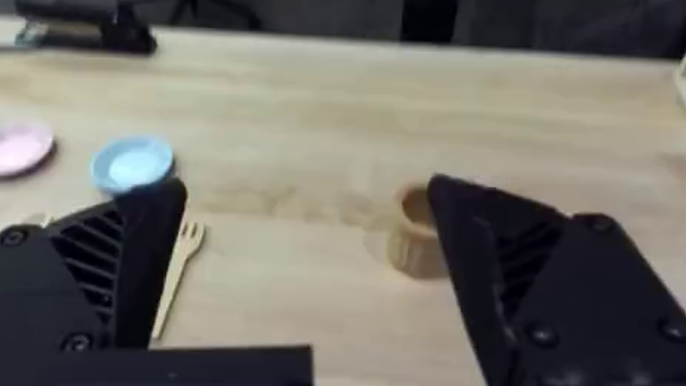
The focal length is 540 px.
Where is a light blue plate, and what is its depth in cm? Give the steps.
Pixel: (131, 164)
Edge pixels: (91, 175), (172, 152)
Span in the image = √((172 − 91)² + (175 − 152)²) = 84 px
Actual span ≈ 7.8 cm
Distance = focal length × actual span / span in the image = 540 × 7.8 / 84 = 50.1 cm
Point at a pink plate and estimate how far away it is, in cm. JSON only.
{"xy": [12, 151], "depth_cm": 54.8}
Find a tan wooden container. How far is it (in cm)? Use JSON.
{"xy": [417, 232], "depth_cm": 40.1}
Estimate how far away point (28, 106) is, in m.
0.611
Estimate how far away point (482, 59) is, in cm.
67.8
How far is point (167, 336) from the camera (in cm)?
40.4
